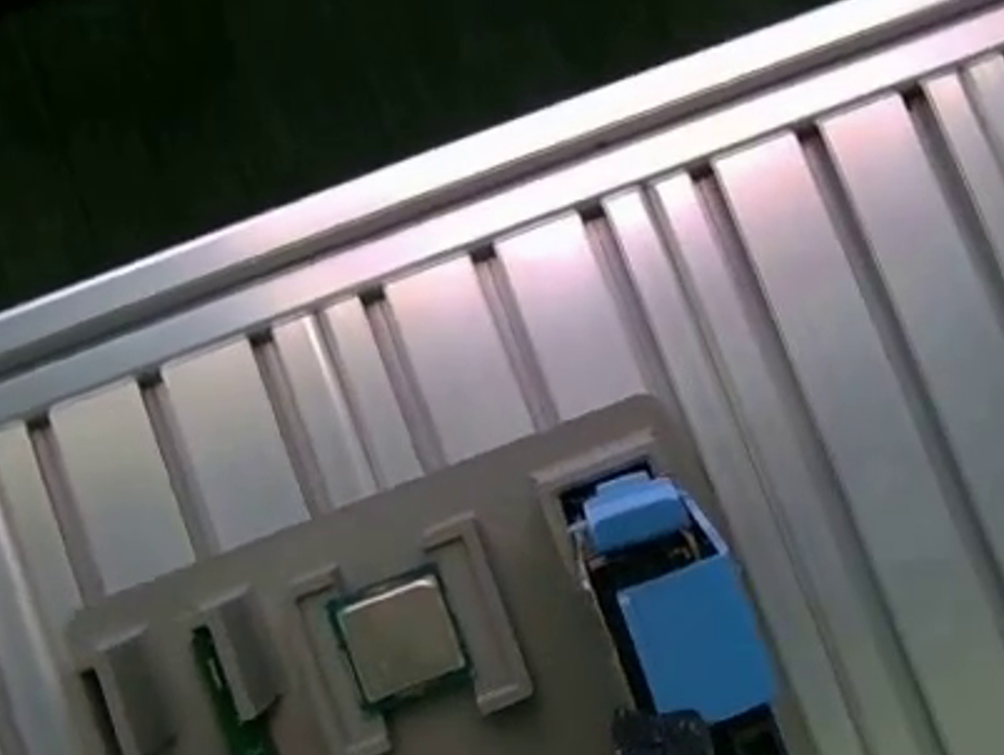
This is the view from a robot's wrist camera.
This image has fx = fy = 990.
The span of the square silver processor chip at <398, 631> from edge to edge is 3.3 centimeters.
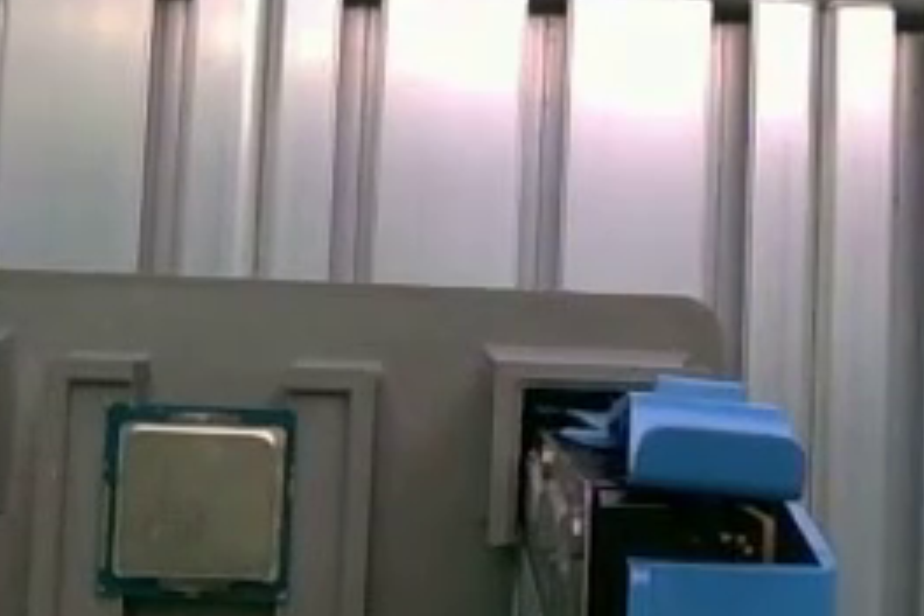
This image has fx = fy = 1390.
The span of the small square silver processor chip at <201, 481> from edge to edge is 3.2 centimeters.
